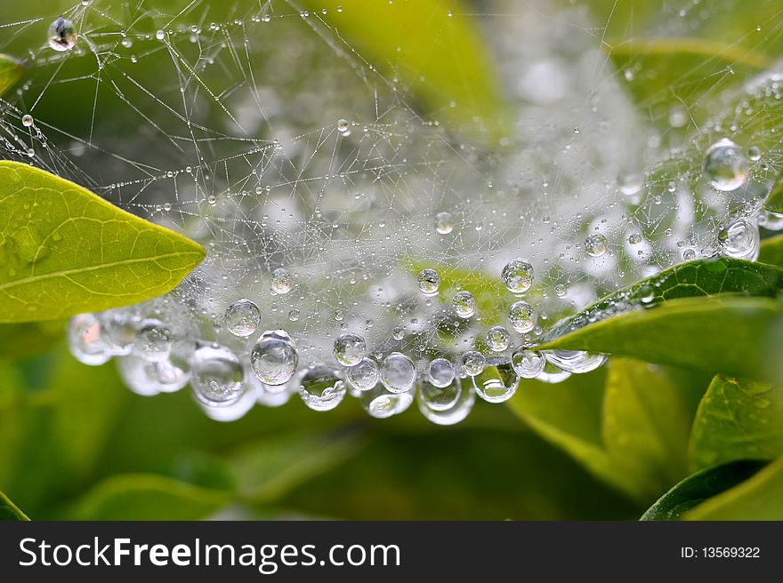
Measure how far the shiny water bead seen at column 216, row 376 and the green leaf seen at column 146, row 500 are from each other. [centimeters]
1.2cm
